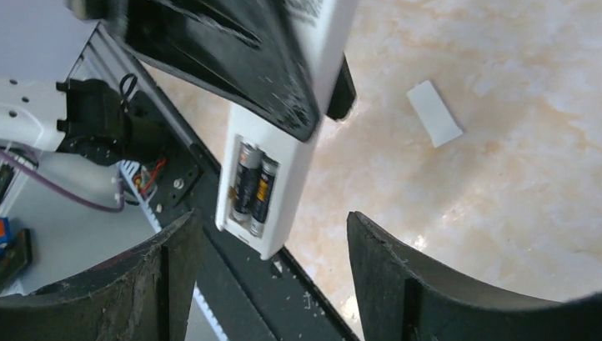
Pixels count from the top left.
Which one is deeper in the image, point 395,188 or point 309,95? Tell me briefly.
Farther: point 395,188

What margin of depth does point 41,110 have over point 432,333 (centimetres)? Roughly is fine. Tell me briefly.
Roughly 29 cm.

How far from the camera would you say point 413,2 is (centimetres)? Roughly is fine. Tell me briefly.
Looks like 36 cm.

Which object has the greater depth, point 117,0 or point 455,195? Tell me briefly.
The more distant is point 455,195.

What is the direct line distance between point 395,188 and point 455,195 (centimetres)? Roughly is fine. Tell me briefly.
Somewhere around 5 cm.

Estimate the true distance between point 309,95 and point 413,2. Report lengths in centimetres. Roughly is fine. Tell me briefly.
30 cm or so.

